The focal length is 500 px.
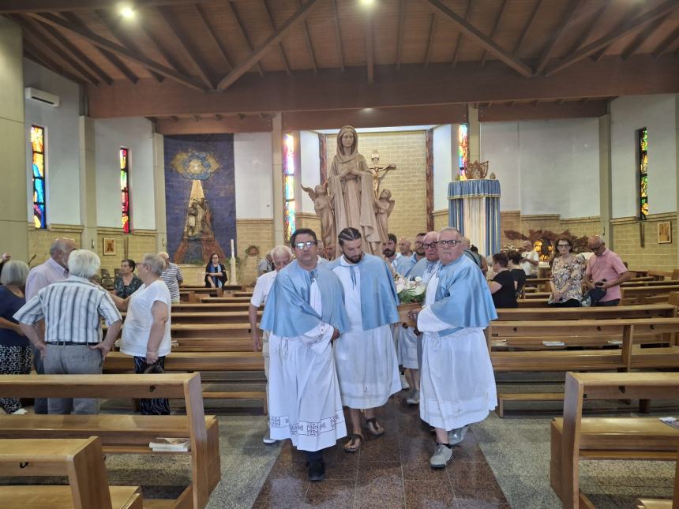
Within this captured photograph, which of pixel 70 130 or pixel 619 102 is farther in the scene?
pixel 619 102

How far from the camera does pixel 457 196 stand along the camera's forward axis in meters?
12.9

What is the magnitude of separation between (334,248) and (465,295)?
359 centimetres

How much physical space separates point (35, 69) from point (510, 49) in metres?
11.0

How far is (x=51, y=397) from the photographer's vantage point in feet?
9.24

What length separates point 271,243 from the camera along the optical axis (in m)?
17.9

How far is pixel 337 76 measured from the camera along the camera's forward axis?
41.4 feet

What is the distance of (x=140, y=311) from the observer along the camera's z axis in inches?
154

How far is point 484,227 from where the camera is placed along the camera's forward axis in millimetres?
12562

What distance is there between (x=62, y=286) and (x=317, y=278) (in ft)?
5.71

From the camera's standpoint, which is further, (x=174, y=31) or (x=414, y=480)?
(x=174, y=31)

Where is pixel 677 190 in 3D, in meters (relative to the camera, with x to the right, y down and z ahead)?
(9.26, -1.75, 13.69)

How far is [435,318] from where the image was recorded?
11.0 feet

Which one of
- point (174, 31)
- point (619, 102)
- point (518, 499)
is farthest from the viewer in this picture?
point (619, 102)

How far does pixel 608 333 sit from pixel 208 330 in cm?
384

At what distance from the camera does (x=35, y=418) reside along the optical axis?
2922mm

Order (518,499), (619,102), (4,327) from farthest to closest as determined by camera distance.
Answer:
(619,102) > (4,327) > (518,499)

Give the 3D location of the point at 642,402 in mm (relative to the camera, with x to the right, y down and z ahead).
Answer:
(2585, 1261, 4270)

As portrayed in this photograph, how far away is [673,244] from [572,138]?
212 inches

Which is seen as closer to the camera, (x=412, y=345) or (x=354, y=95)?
(x=412, y=345)

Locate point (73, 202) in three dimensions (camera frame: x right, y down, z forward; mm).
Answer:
(-7019, -1373, 13172)

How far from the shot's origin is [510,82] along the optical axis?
40.3 feet

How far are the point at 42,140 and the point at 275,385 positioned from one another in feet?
38.5
